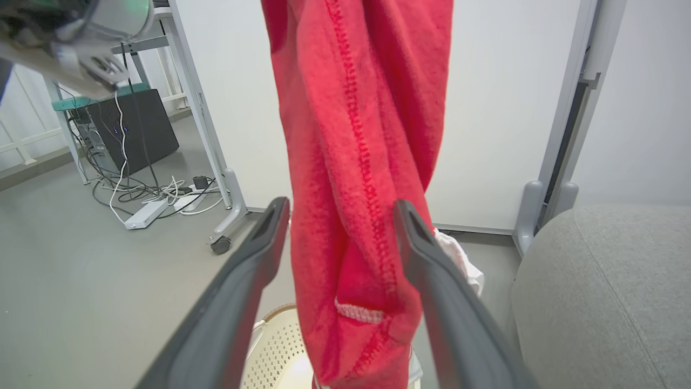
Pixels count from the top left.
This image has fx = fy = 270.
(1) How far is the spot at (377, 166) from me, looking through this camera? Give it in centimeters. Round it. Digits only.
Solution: 10
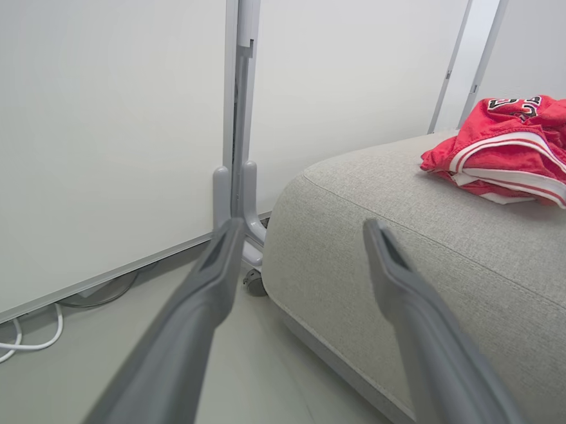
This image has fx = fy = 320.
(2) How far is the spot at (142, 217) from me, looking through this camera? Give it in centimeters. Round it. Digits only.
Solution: 62
